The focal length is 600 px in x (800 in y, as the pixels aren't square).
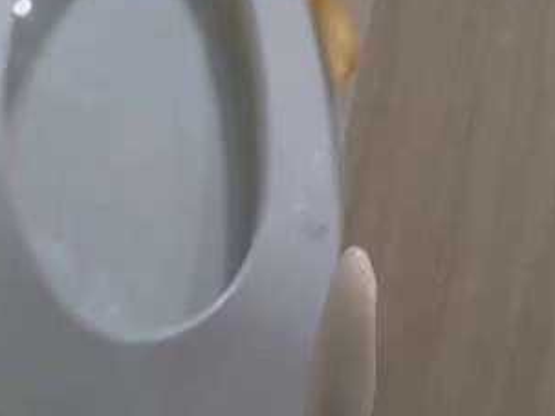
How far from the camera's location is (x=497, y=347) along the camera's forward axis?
69.5 centimetres

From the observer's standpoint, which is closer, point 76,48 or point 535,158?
point 76,48

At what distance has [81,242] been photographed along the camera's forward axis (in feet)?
1.48

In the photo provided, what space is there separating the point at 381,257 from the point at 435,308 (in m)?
0.13

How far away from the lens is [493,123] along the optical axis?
0.80m

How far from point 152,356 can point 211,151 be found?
17.6 centimetres

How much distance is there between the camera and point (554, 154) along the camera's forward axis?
2.345 ft

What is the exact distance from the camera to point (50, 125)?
456mm

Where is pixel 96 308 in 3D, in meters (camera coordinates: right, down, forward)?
(-0.136, 0.057, 0.444)

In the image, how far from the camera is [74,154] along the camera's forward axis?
1.520 feet

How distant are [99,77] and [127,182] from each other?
6.6 centimetres

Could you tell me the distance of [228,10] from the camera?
54.7 centimetres

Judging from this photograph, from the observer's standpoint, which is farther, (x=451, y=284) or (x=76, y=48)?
(x=451, y=284)

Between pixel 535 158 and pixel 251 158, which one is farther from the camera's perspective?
pixel 535 158

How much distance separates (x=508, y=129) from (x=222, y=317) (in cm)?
50.6

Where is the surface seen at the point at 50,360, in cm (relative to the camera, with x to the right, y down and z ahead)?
(-15.0, 7.5, 38.7)

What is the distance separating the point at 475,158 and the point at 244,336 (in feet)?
1.59

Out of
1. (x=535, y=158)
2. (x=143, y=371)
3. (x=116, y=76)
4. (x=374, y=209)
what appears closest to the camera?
(x=143, y=371)

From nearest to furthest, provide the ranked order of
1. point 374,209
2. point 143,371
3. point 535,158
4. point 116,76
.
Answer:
point 143,371, point 116,76, point 535,158, point 374,209

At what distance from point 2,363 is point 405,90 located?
72.3cm

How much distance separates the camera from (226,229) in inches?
20.92

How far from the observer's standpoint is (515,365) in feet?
2.19

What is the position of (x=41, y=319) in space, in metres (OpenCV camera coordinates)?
(-0.151, 0.054, 0.378)
